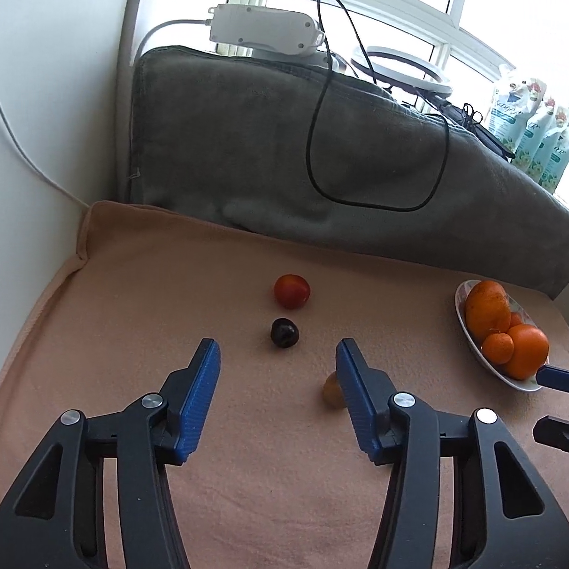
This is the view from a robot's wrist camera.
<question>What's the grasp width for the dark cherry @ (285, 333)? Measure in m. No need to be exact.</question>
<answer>0.02</answer>
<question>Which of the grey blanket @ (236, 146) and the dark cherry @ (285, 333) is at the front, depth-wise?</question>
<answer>dark cherry</answer>
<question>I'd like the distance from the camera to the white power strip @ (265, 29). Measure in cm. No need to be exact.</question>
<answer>22</answer>
